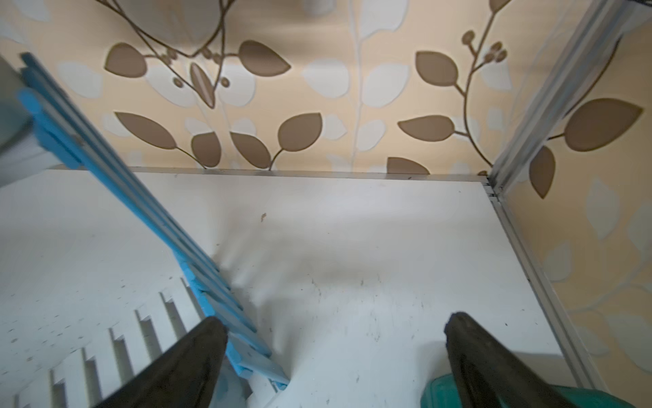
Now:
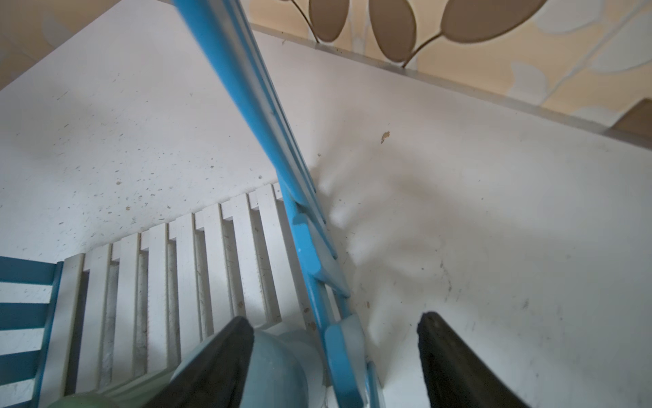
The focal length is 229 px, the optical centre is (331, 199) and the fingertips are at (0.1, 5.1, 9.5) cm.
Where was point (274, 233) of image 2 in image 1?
[189, 312]
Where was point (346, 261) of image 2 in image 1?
[250, 308]
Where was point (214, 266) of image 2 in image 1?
[139, 364]
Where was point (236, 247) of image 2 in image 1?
[157, 338]
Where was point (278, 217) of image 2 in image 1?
[190, 299]
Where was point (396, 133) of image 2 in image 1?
[270, 213]
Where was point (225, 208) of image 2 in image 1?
[142, 311]
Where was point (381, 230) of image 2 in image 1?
[271, 277]
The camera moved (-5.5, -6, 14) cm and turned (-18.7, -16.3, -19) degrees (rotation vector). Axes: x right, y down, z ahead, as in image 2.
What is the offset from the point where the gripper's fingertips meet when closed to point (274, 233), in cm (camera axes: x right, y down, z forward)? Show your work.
Same point in image 1: (189, 312)
Lens distortion: small, but non-square pixels can throw off triangulation
Depth ≈ 25.2 cm
Right of the camera ≈ -6.3 cm
Down from the camera ≈ 3.5 cm
Offset = (right, down, depth) - fingertips = (-6.3, 3.5, 25.2) - (0.1, 5.1, 9.5) = (-6.4, -1.6, 15.7) cm
If I closed now, would that point be between the fingertips? no
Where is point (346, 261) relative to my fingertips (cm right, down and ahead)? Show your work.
Same point in image 1: (250, 308)
Lens distortion: small, but non-square pixels can throw off triangulation
Depth ≈ 24.2 cm
Right of the camera ≈ 1.6 cm
Down from the camera ≈ 6.2 cm
Offset = (right, down, depth) - fingertips = (1.6, 6.2, 24.2) - (0.1, 5.1, 9.5) = (1.5, 1.1, 14.7) cm
If I closed now, would that point be between the fingertips? no
